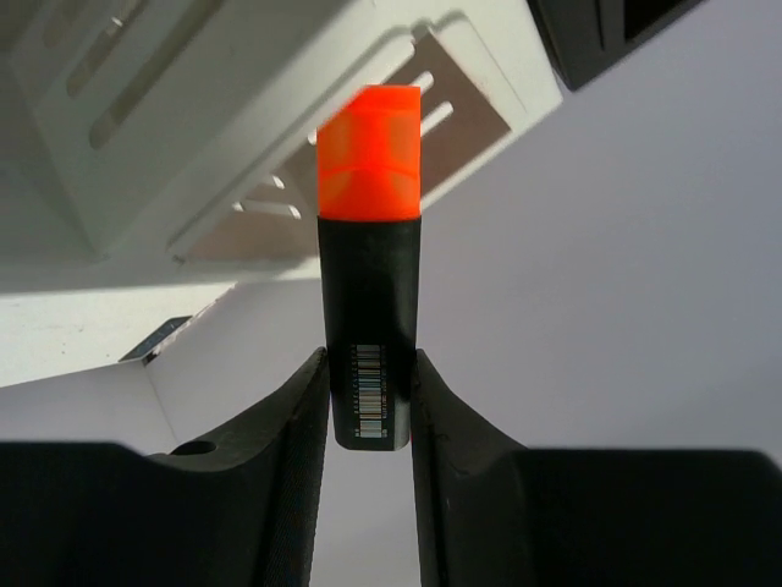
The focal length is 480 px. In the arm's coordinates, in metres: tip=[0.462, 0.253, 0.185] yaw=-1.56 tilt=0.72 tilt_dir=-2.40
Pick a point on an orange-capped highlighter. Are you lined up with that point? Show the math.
Orange-capped highlighter: pixel (370, 143)
Going straight down, the gripper lands at: (304, 236)
Error right in the picture: about 0.024 m
Error up in the picture: about 0.046 m
Picture right, in the arm's axes = (cos(yaw), sin(yaw)) = (cos(-1.56), sin(-1.56)) = (0.011, -1.000)
Picture up, in the arm's axes = (-sin(yaw), cos(yaw)) = (1.000, 0.011)
Move = error right * picture right + error up * picture up = 0.024 * (0.011, -1.000) + 0.046 * (1.000, 0.011) = (0.046, -0.023) m
Goal = tip + move = (0.462, 0.253) + (0.046, -0.023) = (0.508, 0.230) m
Distance to move = sqrt(0.046^2 + (-0.023)^2) = 0.051 m
Lined up (within 0.02 m)? 0.051 >= 0.02, so no
